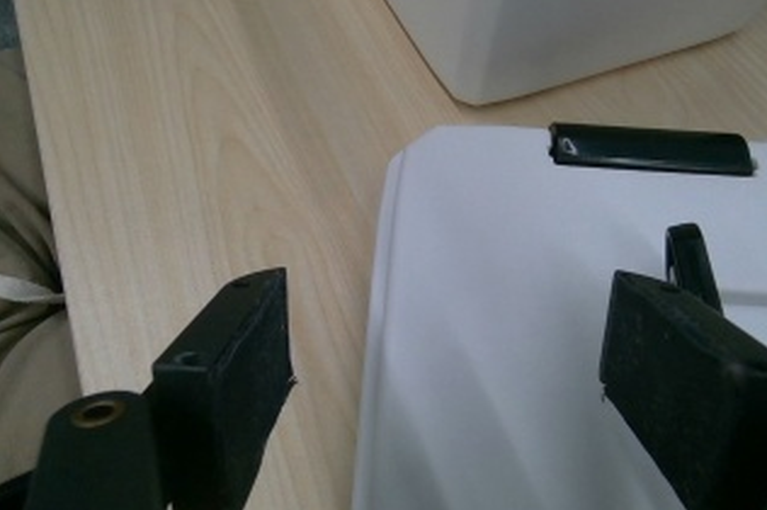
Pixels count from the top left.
Q: Where should a highlight box go to cover the black latch, right or left?
A: right
Q: If this photo were flipped vertically, which side would the lid be on, right or left?
A: right
Q: If you subtract the horizontal image position of the black latch from that of the lid, measured from the left edge, is the result positive?
A: no
